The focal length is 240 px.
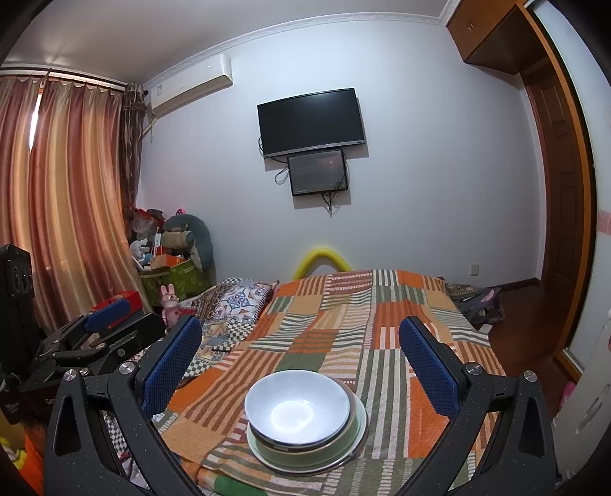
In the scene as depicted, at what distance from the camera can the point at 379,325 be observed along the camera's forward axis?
23.55 inches

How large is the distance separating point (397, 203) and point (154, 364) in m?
1.714

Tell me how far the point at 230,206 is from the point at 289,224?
50.3 centimetres

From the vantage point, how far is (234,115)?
5.295 ft

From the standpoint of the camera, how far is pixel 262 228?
5.911ft

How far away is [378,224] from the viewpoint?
1.623 metres

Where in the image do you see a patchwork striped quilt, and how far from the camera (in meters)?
(344,324), 0.663 meters

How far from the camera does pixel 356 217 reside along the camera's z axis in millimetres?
1642

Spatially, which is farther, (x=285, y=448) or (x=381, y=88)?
(x=381, y=88)

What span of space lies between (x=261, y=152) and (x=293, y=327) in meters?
1.372

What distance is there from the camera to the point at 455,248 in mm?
1542

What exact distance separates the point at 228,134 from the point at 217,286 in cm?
123.2

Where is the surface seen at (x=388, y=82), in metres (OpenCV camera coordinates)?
(0.663, -1.272, 1.328)

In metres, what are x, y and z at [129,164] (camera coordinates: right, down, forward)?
(-1.576, -0.824, 1.664)

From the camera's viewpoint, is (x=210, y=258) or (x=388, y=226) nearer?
(x=388, y=226)

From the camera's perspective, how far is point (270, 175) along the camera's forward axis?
66.42 inches

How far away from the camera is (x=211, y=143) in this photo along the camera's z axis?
5.610ft

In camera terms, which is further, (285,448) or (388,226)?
(388,226)

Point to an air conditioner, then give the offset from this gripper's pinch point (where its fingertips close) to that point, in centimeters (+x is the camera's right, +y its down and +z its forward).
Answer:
[191,88], offset (-90.8, -142.6, 134.6)

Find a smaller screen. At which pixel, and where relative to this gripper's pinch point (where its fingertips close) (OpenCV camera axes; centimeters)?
(318,173), offset (12.8, -58.2, 141.1)

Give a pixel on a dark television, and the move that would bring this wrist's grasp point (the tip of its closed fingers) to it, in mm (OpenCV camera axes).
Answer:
[311,122], offset (86, -942, 1331)
